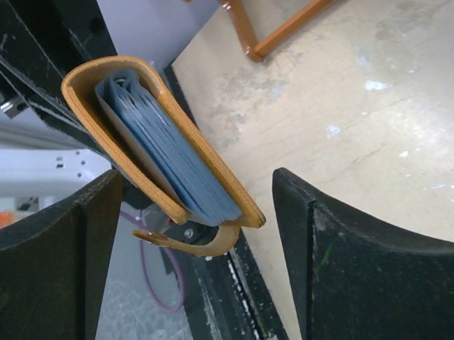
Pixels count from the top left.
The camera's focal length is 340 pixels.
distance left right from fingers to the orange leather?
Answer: 3.8cm to the left
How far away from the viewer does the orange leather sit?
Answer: 11.2cm
